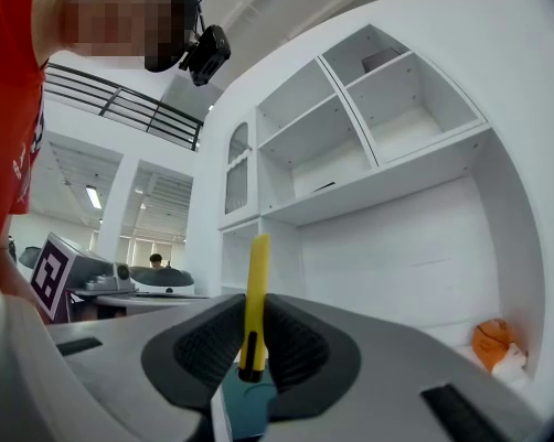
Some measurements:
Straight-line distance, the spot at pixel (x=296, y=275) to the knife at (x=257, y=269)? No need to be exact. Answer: approx 0.6 m
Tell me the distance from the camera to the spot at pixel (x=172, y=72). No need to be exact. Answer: Looks like 2.3 m.
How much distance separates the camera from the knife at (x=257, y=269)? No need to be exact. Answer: About 0.1 m from the camera.
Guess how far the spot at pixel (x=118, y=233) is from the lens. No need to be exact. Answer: Roughly 1.3 m.
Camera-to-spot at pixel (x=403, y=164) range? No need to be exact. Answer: I'd say 0.3 m.
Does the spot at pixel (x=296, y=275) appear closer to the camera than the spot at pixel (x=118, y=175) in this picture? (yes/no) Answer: Yes.
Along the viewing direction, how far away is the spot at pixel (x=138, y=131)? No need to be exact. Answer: 1.6 m.
